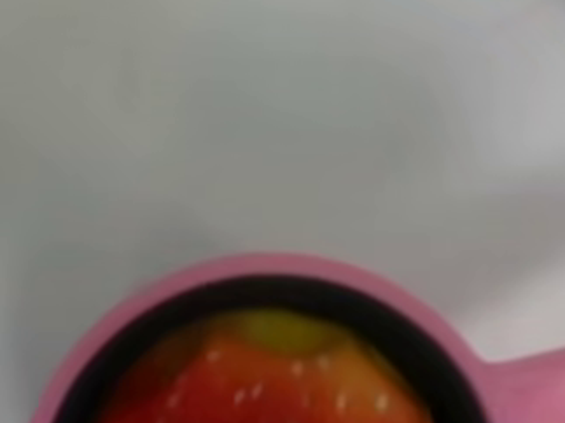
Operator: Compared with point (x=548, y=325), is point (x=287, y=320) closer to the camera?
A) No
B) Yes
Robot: B)
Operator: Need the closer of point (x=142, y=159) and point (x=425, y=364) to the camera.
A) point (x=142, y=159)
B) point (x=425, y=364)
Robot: B)
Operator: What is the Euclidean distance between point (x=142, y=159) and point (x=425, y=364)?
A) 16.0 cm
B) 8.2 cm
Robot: B)
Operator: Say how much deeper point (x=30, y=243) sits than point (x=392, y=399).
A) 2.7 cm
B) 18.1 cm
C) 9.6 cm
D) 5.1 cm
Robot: D)
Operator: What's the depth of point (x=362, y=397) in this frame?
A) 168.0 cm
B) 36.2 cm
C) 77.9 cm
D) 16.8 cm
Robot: D)
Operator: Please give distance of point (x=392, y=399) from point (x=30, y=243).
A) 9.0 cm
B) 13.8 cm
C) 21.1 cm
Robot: A)
